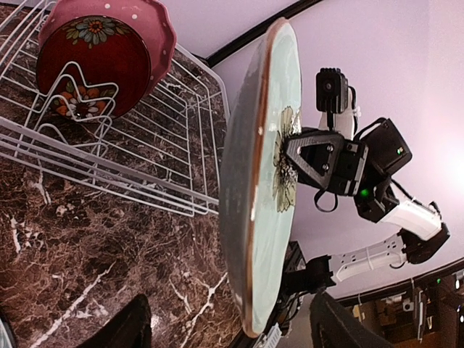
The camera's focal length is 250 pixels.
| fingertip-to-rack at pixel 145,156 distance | 36.7 cm |
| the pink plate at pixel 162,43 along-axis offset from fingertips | 30.1 cm |
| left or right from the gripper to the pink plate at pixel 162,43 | left |
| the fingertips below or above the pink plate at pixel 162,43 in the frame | below |
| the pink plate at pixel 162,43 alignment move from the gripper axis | left 9.4 cm, up 13.1 cm |
